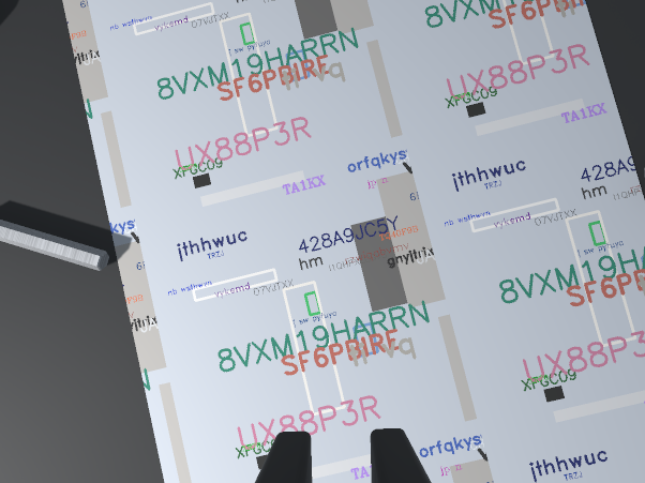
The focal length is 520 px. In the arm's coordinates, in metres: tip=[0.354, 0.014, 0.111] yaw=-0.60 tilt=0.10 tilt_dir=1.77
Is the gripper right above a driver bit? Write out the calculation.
Driver bit: at (53, 245)
Going straight down, the gripper lands at: (357, 369)
Gap right in the picture ≈ -0.120 m
Gap up in the picture ≈ 0.052 m
Picture right, in the arm's axes = (cos(yaw), sin(yaw)) = (cos(-0.60), sin(-0.60)) = (0.825, -0.565)
Picture up, in the arm's axes = (-sin(yaw), cos(yaw)) = (0.565, 0.825)
Move = gap right × picture right + gap up × picture up = -0.120 × (0.825, -0.565) + 0.052 × (0.565, 0.825) = (-0.070, 0.111) m
New position = tip + move = (0.354, 0.014) + (-0.070, 0.111) = (0.284, 0.125) m
Distance to move = √((-0.070)² + 0.111²) = 0.131 m
Lined up (within 0.02 m)? 0.131 ≥ 0.02, so no
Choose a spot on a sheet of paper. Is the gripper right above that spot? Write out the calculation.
Sheet of paper: at (380, 224)
Going straight down, the gripper lands at: (357, 369)
Gap right in the picture ≈ 0.011 m
Gap up in the picture ≈ 0.057 m
Picture right, in the arm's axes = (cos(yaw), sin(yaw)) = (cos(-0.60), sin(-0.60)) = (0.825, -0.565)
Picture up, in the arm's axes = (-sin(yaw), cos(yaw)) = (0.565, 0.825)
Move = gap right × picture right + gap up × picture up = 0.011 × (0.825, -0.565) + 0.057 × (0.565, 0.825) = (0.041, 0.041) m
New position = tip + move = (0.354, 0.014) + (0.041, 0.041) = (0.395, 0.055) m
Distance to move = √(0.041² + 0.041²) = 0.058 m
Lined up (within 0.02 m)? 0.058 ≥ 0.02, so no
